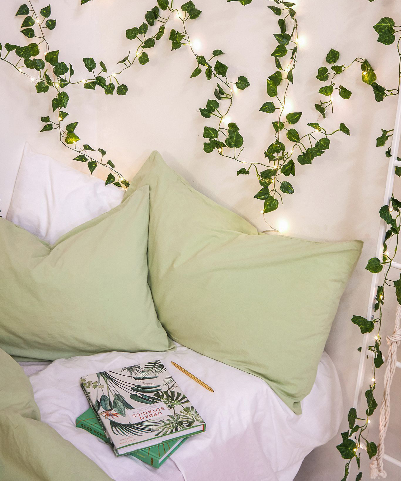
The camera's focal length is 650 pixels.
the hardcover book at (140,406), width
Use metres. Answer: 0.234m
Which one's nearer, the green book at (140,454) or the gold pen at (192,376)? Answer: the green book
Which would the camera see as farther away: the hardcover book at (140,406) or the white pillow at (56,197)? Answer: the white pillow
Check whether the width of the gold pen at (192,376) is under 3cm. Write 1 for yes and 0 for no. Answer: 1
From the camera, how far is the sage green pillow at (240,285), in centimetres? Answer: 178.7cm
